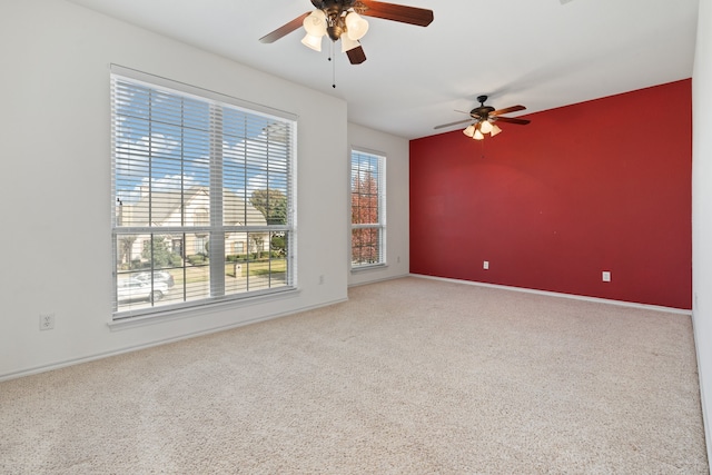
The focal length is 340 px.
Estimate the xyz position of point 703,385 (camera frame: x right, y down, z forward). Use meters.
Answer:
(1.99, 0.85, 1.95)

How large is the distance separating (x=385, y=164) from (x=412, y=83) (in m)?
2.30

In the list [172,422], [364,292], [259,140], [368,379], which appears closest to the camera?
[172,422]

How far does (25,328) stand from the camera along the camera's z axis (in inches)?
93.3

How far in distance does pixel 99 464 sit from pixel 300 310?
262 cm

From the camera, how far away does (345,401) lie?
2029 mm

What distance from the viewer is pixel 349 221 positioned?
18.5ft

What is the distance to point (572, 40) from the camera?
9.76 feet

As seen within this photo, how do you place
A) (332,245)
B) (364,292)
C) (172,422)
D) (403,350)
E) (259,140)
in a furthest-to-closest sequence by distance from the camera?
(364,292) > (332,245) > (259,140) > (403,350) > (172,422)

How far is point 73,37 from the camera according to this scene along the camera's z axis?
2.54 meters

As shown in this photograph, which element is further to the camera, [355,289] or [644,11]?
[355,289]

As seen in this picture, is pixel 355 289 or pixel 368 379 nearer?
pixel 368 379

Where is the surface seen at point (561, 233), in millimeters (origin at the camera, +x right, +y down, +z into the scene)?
(2869, -62, 4762)

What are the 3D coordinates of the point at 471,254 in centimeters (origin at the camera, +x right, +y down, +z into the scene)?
(195, 28, 576)

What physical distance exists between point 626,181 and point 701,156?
6.77ft

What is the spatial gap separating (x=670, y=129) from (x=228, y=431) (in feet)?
17.3

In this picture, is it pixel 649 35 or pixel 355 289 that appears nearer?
pixel 649 35

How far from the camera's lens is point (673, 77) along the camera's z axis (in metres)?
3.74

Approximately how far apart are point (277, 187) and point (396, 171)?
10.2 ft

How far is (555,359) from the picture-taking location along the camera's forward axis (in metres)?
2.63

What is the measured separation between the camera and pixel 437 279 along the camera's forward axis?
623 centimetres

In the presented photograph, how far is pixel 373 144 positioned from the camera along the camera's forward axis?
5969mm

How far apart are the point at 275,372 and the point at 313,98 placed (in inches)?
124
